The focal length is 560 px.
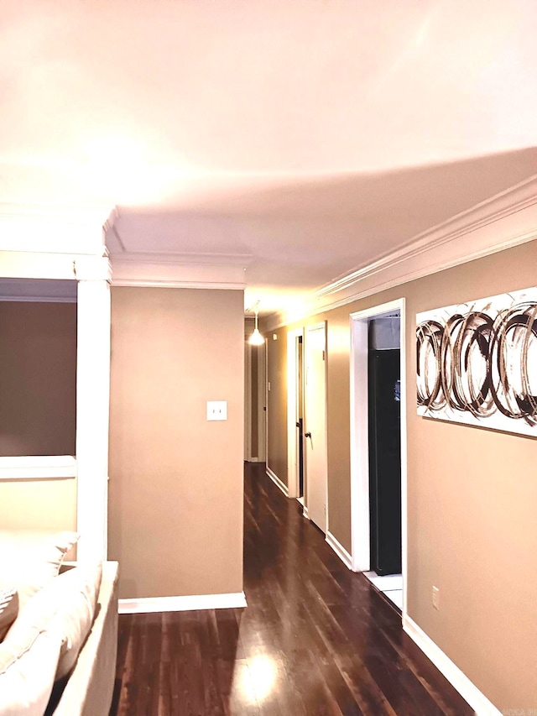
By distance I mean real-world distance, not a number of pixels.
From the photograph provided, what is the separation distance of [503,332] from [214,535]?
2.31 meters

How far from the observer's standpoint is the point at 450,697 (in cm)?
268

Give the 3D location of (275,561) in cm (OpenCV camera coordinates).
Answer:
(6, 168, 462)

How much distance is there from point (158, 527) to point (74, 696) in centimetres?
218

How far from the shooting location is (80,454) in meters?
2.60

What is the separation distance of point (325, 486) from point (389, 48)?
4.39 metres

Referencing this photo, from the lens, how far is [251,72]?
138cm

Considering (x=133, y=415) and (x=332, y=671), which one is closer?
(x=332, y=671)

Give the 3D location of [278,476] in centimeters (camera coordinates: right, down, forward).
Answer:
(13, 160, 754)

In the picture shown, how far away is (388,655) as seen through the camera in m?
3.09

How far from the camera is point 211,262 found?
367 centimetres

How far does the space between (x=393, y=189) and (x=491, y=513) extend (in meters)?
1.51

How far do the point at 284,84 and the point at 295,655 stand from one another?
2.86m

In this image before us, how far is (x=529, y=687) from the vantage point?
7.37 feet

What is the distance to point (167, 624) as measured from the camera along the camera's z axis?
3.45 meters

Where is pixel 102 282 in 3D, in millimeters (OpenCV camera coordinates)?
(-770, -351, 2594)

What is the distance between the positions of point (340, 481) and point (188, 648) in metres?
2.04

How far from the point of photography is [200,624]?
3.45 metres

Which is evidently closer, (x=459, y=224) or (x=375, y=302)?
(x=459, y=224)

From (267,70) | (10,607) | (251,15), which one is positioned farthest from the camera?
(10,607)

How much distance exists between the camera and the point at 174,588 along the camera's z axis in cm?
367

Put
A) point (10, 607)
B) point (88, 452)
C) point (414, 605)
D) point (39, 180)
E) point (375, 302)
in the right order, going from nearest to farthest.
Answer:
point (10, 607) → point (39, 180) → point (88, 452) → point (414, 605) → point (375, 302)

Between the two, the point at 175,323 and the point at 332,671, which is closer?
the point at 332,671
